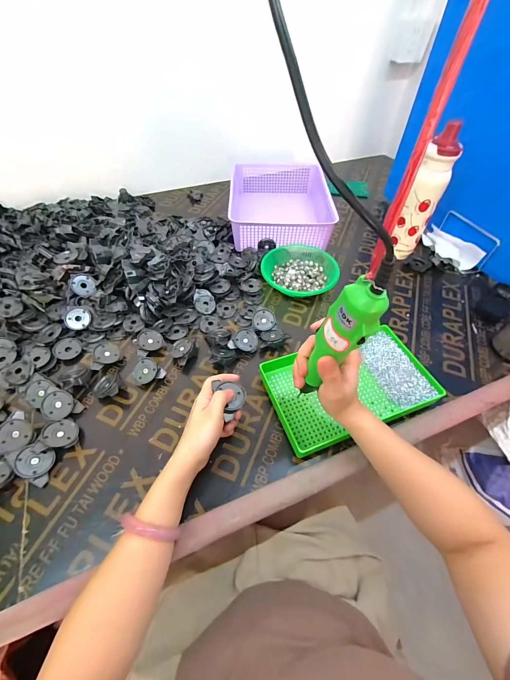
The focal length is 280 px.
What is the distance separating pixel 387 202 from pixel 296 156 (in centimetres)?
39.1

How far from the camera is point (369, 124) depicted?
3.309ft

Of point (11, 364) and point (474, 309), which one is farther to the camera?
point (474, 309)

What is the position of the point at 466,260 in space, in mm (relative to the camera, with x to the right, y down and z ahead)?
(502, -189, 671)

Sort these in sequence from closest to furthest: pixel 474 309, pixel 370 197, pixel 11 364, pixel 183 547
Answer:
pixel 183 547
pixel 11 364
pixel 474 309
pixel 370 197

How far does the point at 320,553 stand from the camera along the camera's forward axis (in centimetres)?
46.0

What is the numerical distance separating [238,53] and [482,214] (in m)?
0.868

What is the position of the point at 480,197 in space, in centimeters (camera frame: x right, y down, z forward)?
(52.5, -33.0, 65.7)

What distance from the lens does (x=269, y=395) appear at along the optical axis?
450mm

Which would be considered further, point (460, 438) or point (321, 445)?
point (460, 438)

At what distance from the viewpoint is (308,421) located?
419 mm

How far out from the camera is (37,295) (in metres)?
0.518

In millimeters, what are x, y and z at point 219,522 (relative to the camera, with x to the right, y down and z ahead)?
(-44, 223, 346)

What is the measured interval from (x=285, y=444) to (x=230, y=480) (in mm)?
91

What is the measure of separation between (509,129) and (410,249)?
0.290 m

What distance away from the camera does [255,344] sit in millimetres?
508

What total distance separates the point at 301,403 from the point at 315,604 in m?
0.268

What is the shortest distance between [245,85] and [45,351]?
3.394 ft

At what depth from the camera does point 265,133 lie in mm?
1018

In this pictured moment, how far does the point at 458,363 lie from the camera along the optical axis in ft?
1.638

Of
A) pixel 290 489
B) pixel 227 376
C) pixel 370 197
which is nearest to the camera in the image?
pixel 290 489

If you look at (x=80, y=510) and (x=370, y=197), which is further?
(x=370, y=197)

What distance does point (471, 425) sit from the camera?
2.529ft
